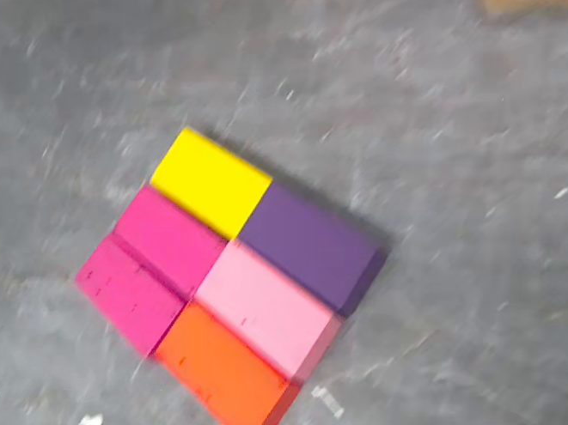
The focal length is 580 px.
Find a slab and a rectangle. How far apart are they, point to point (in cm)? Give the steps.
Slab: at (302, 237), depth ~ 24.8 cm
Rectangle: at (256, 301), depth ~ 24.5 cm
Difference in the image plane ~ 3.2 cm
Depth difference = 24.8 - 24.5 = 0.3 cm
Distance = sqrt(difference in the image plane**2 + depth difference**2) = sqrt(3.2**2 + 0.3**2) = 3.2 cm
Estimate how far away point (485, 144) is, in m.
0.250
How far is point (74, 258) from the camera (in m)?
0.304
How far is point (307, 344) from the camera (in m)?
0.232
